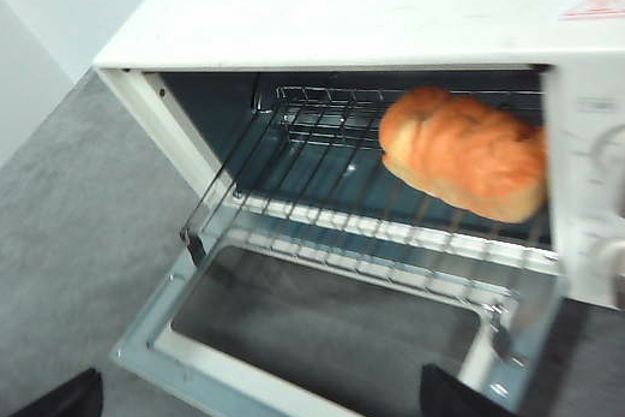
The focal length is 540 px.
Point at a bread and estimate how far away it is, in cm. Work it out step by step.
Position in the image: (468, 153)
Opposite edges: (446, 201), (486, 104)
Size in pixels = √((486 − 446)² + (201 − 104)²) = 105 px
True size ≈ 5.6 cm
Depth = focal length × true size ÷ size in pixels = 540 × 5.6 ÷ 105 = 28.8 cm
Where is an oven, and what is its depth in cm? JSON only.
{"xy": [324, 279], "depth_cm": 44.5}
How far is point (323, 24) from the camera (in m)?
0.276
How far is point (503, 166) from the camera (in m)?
0.276
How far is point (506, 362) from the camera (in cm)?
30.6
